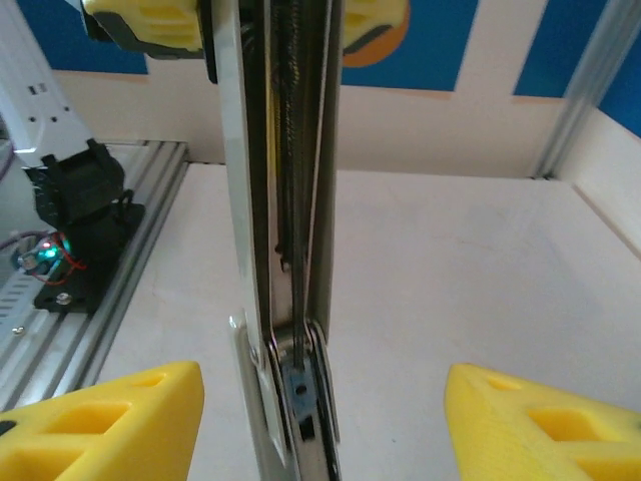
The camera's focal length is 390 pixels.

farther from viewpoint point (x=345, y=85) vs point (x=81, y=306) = Point (x=345, y=85)
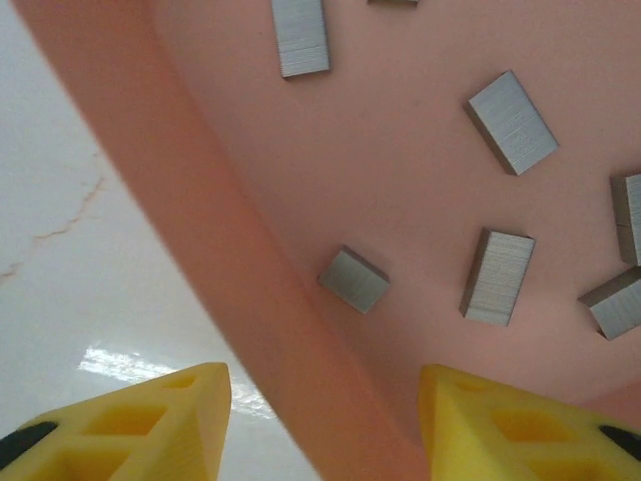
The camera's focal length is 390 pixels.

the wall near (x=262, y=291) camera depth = 97 millimetres
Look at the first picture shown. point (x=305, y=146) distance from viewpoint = 93 millimetres
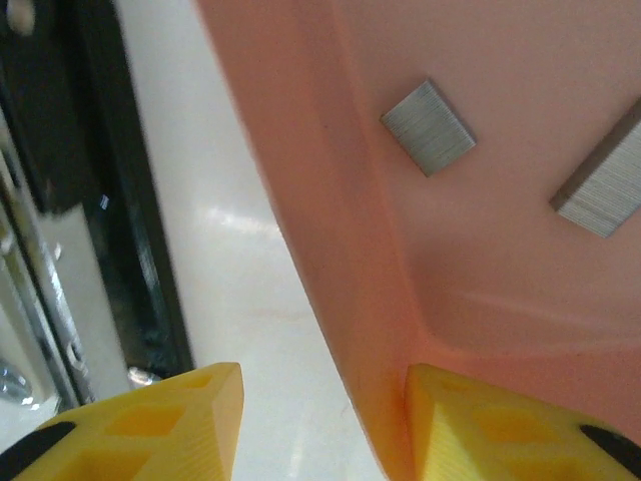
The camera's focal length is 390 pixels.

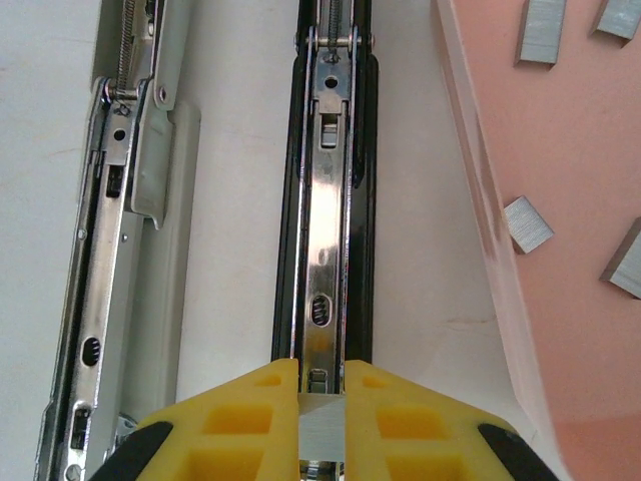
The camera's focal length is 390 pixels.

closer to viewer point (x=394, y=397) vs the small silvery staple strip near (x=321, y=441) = Point (x=394, y=397)
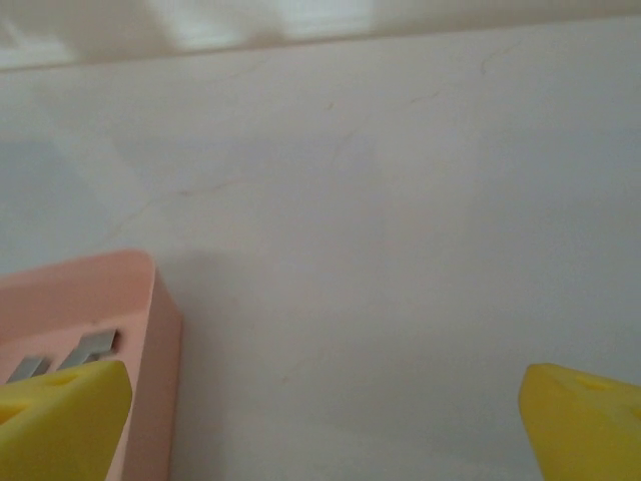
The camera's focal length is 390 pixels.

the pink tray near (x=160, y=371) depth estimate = 168 millimetres
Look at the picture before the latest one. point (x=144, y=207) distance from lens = 132 millimetres
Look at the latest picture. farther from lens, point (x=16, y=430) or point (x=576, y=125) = Point (x=576, y=125)
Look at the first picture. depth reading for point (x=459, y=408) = 86 millimetres
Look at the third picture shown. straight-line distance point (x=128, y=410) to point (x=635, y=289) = 110 millimetres
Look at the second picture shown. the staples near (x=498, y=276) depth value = 112 millimetres
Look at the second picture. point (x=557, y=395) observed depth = 123 millimetres
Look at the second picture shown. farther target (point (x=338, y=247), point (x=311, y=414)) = Point (x=338, y=247)
